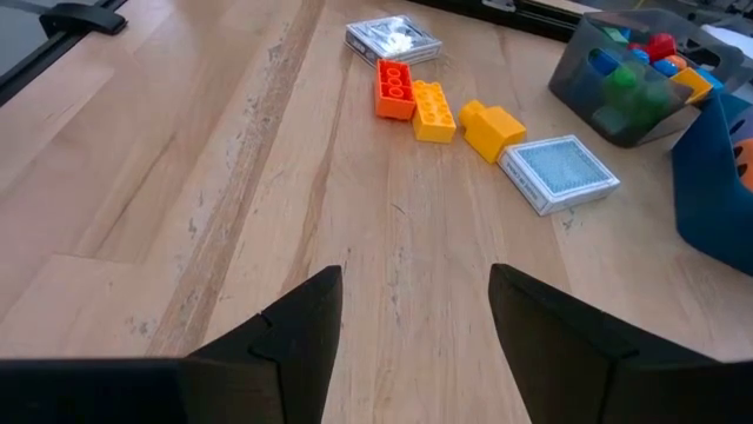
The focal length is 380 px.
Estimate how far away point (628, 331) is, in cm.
6.6
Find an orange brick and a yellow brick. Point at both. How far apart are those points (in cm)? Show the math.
Orange brick: pixel (393, 84), depth ≈ 34.9 cm
Yellow brick: pixel (435, 127), depth ≈ 33.1 cm
Difference in the image plane ≈ 5.7 cm
Depth difference = 34.9 − 33.1 = 1.8 cm
Distance = √(difference in the image plane² + depth difference²) = √(5.7² + 1.8²) = 6.0 cm
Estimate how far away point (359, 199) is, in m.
0.285
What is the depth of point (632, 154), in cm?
41.0
